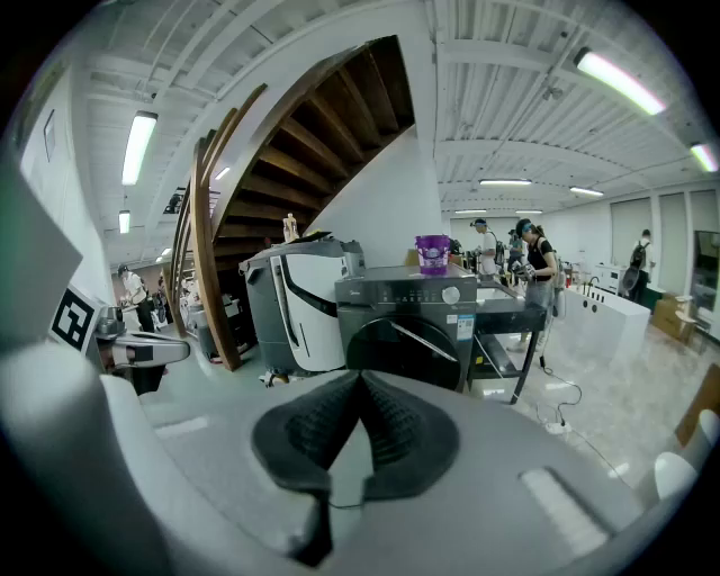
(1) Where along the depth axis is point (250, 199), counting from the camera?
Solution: about 1.35 m
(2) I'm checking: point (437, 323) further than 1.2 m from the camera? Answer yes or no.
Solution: no
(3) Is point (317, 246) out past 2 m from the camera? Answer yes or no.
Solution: no
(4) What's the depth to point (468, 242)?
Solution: about 4.23 m
